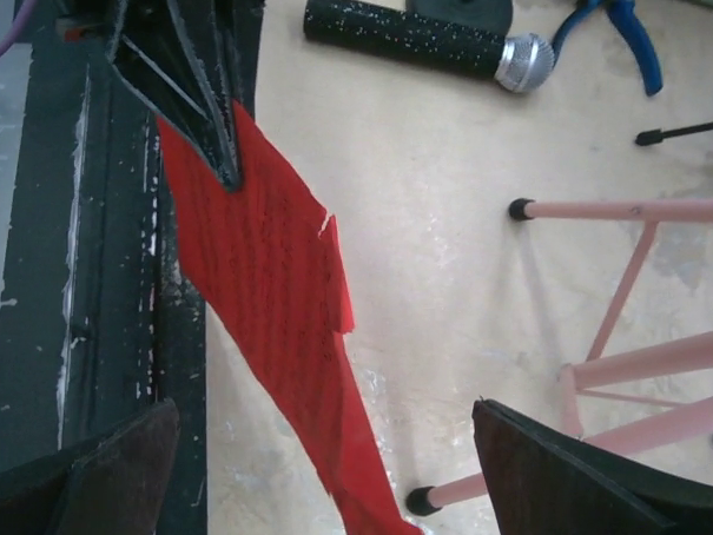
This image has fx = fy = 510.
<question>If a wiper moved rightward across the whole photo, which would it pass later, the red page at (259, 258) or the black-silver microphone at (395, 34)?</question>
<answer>the black-silver microphone</answer>
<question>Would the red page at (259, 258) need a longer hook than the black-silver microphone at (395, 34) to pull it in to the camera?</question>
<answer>no</answer>
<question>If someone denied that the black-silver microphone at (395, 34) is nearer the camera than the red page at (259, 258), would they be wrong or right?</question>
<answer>right</answer>
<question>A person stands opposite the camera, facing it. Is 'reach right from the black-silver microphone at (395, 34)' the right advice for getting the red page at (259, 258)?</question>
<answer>yes</answer>
